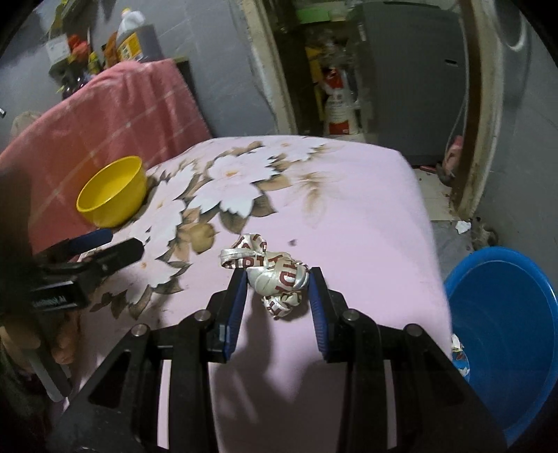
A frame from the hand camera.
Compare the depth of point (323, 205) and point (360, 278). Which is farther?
Point (323, 205).
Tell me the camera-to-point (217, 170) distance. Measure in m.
Around 0.250m.
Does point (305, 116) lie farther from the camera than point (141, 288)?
Yes.
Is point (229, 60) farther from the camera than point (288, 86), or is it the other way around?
Point (288, 86).
